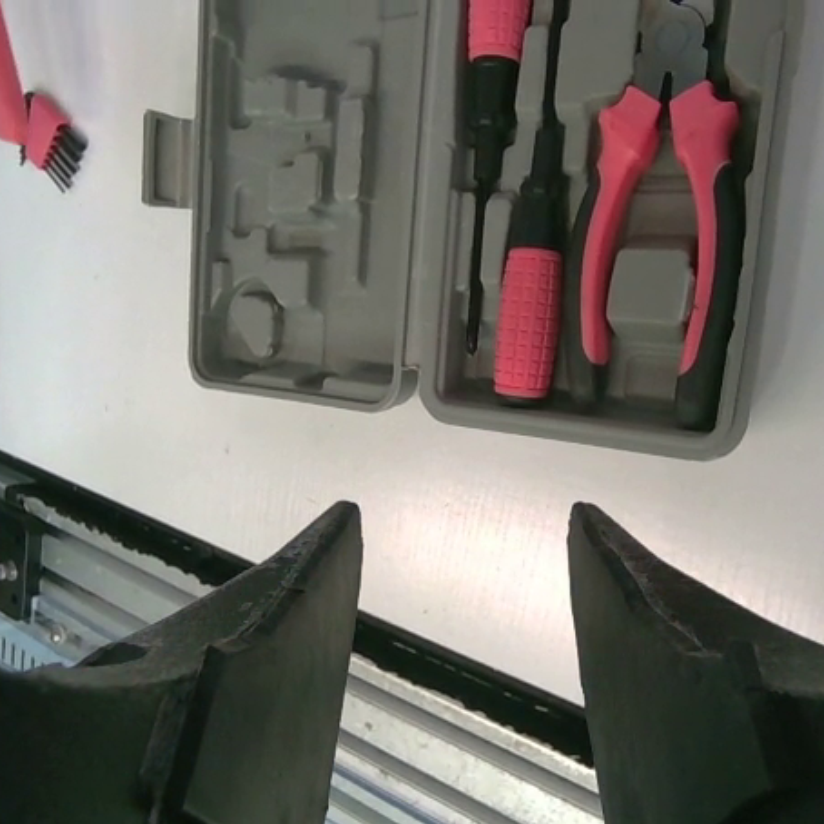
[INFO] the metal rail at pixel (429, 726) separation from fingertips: 204 millimeters
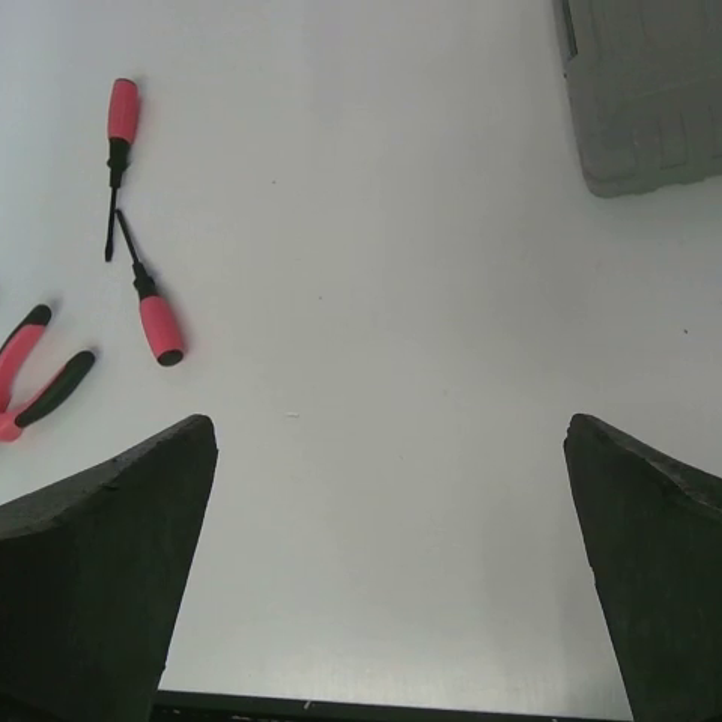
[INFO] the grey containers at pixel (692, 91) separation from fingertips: 285 millimeters
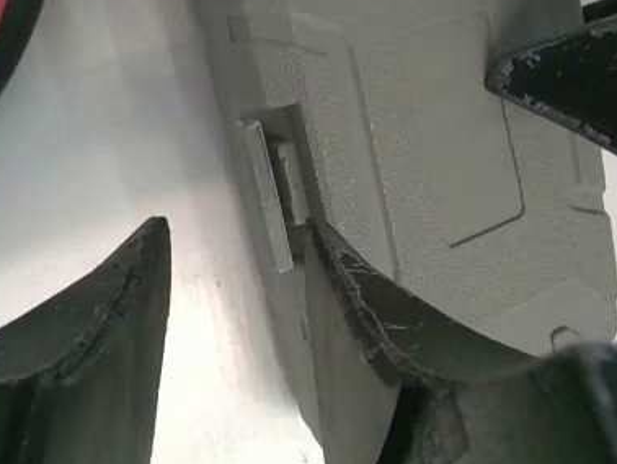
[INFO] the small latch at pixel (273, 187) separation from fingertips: 35 millimeters
